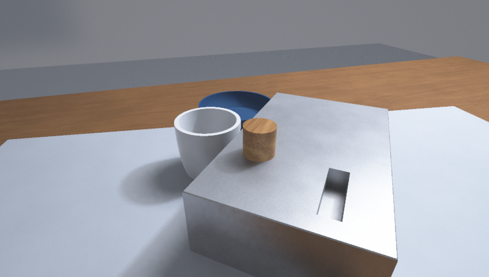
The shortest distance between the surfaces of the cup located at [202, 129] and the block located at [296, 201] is 0.005 metres.
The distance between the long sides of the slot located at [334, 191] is 0.011 metres.
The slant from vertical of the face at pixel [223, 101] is 28 deg.
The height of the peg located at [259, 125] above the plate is 0.018 metres.
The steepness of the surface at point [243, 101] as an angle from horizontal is 60 deg.
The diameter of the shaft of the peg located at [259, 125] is 0.020 metres.
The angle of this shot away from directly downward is 61 deg.
